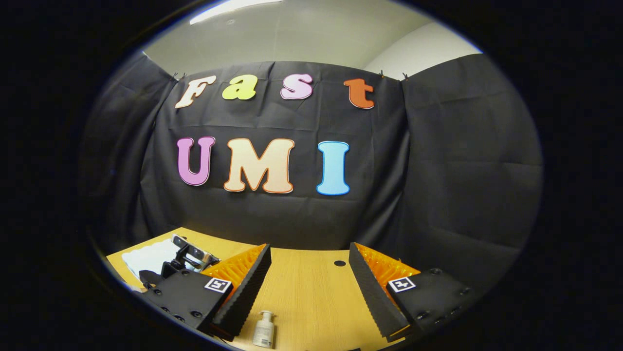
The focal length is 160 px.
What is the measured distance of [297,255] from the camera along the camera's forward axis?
71.6cm

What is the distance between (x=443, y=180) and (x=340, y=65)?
3.547 feet

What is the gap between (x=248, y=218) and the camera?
2.558ft

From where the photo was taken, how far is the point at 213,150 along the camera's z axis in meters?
0.762

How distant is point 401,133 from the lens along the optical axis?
81.1 cm

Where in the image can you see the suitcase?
(148,256)

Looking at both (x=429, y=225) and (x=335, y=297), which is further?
(x=429, y=225)

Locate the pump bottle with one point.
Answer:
(264, 330)

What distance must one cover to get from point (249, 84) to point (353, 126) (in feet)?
2.475

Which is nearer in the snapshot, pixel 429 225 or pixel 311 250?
pixel 429 225

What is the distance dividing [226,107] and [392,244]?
1452 millimetres

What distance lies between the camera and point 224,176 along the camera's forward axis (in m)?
0.767

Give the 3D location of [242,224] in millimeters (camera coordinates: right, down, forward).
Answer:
(-387, 277, 777)

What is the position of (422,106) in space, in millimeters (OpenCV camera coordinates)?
(661, -502, 649)

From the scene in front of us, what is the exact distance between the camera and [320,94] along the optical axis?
2.693 ft

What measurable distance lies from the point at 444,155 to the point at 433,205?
0.936ft

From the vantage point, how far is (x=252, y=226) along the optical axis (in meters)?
0.782

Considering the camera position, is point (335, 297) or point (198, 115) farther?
point (198, 115)

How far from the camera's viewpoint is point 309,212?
0.805m
